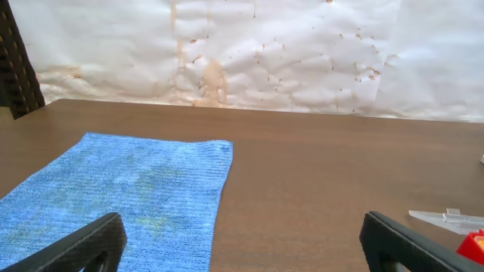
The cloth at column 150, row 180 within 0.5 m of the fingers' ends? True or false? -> True
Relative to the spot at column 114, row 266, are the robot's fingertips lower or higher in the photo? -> Higher
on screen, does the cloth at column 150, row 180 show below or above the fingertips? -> Above
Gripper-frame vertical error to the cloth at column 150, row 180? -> Down by 0.152 m
